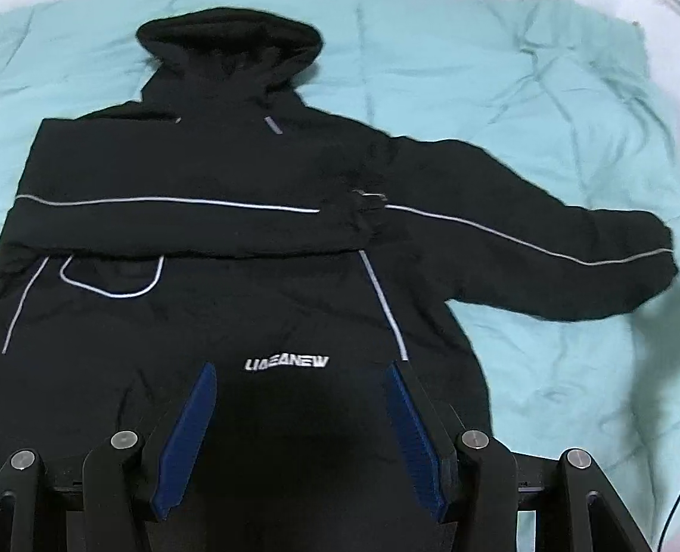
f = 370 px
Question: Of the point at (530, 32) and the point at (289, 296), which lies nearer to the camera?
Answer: The point at (289, 296).

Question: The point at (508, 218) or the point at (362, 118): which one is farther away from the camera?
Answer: The point at (362, 118).

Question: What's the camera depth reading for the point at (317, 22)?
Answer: 576 millimeters.

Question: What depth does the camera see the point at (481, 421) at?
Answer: 312 millimeters.

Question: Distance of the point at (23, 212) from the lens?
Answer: 288 millimeters.

